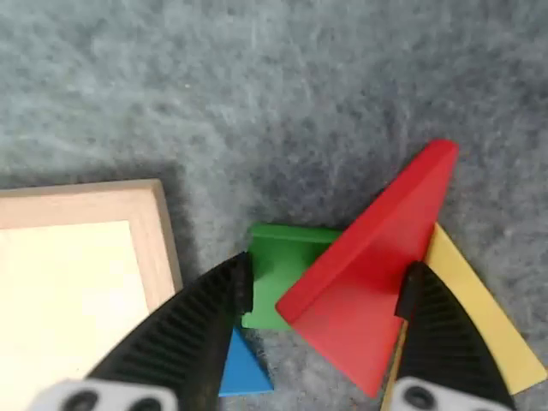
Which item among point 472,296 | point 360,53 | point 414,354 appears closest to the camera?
point 414,354

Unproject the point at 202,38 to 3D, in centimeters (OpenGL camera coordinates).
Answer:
(-1.8, 4.4, -10.6)

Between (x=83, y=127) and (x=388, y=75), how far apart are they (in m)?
0.089

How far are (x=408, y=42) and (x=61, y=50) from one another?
0.310 ft

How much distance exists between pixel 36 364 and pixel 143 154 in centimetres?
9.3

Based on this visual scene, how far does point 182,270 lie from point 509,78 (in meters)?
0.115

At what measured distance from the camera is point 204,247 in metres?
0.130

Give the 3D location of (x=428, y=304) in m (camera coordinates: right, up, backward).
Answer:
(0.040, -0.026, -0.099)

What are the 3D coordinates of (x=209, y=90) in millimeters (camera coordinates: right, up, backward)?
(-17, 32, -111)

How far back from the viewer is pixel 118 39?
0.349 ft

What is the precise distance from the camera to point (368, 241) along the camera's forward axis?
10.6 cm

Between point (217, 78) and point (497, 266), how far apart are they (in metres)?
0.107

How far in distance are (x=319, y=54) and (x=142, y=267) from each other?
8.3cm

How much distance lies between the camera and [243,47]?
0.348ft

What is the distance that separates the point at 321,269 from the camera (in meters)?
0.107

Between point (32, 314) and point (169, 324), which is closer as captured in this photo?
point (169, 324)

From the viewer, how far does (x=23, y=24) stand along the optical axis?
0.346 ft

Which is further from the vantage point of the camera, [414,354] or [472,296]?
[472,296]

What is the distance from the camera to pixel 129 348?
0.279 ft

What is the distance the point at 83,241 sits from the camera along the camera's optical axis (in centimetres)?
12.6

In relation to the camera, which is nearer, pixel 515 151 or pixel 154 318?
pixel 154 318

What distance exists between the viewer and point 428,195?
4.36 inches

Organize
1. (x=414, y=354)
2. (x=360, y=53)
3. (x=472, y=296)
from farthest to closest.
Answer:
1. (x=472, y=296)
2. (x=360, y=53)
3. (x=414, y=354)
